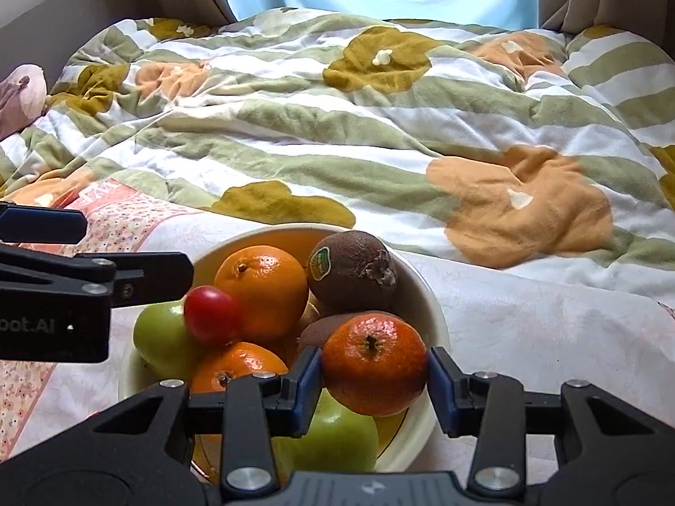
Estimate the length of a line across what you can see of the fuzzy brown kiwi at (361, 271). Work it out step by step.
True size ≈ 5.1 cm
Edge pixels: (309, 275), (396, 269)
Apparent size = √((396 − 309)² + (275 − 269)²) = 87 px
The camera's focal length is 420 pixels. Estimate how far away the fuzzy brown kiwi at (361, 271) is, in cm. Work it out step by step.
Distance = focal length × true size ÷ apparent size = 420 × 5.1 ÷ 87 = 24.6 cm
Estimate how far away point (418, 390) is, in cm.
13.0
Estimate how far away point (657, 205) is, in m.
0.523
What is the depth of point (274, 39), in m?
1.054
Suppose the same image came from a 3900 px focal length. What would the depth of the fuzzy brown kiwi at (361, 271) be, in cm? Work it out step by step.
Distance = focal length × true size ÷ apparent size = 3900 × 5.1 ÷ 87 = 228.6 cm
